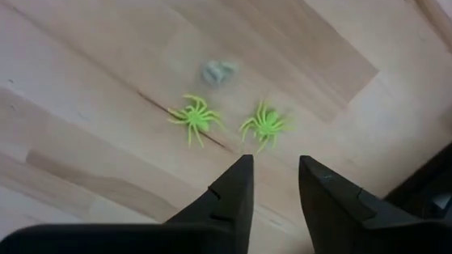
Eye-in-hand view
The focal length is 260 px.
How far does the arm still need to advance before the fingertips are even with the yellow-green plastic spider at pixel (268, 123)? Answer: That'd be 2.2in.
